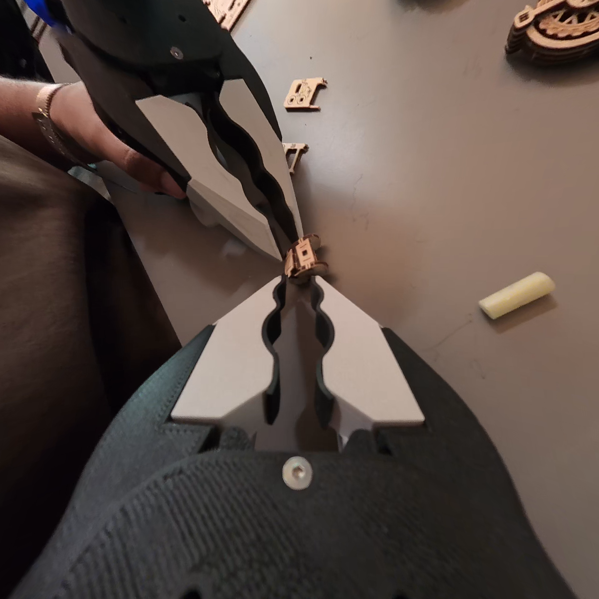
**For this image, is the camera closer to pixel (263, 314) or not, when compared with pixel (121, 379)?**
Yes.

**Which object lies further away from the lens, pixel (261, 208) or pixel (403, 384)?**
pixel (261, 208)

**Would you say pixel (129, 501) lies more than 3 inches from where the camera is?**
No.

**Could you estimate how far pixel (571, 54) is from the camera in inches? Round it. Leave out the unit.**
4

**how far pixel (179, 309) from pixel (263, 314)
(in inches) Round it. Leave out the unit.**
6

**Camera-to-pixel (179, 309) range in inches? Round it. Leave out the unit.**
8

